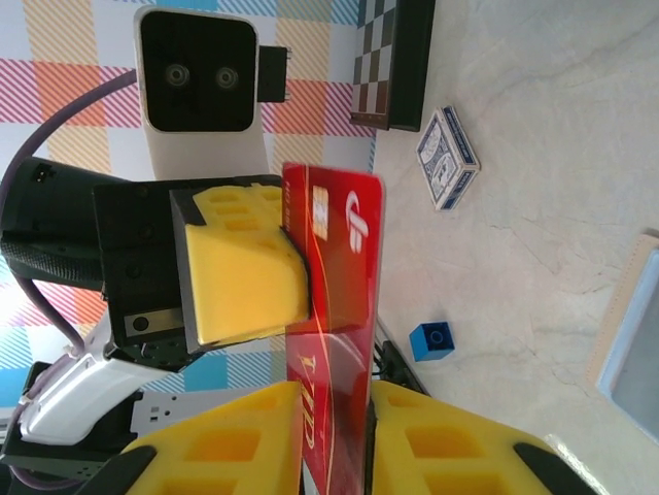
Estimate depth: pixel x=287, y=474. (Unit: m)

Approx. 0.067 metres

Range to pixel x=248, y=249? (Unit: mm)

Approx. 101 millimetres

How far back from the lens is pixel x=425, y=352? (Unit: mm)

Approx. 433 millimetres

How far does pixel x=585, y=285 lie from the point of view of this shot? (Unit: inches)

Approx. 10.5 inches

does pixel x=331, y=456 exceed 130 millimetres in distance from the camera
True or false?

False

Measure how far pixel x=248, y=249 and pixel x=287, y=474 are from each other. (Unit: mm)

Approx. 53 millimetres

